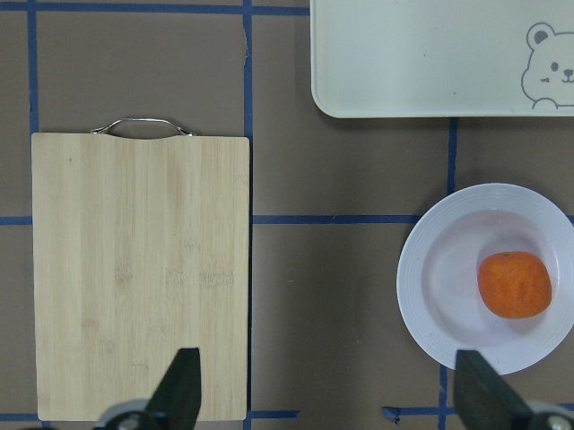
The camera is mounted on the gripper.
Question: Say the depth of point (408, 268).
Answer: 46.4 cm

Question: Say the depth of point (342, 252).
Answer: 49.3 cm

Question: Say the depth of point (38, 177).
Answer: 46.3 cm

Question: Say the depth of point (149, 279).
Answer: 47.6 cm

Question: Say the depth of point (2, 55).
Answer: 46.2 cm

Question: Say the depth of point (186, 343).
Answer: 48.2 cm

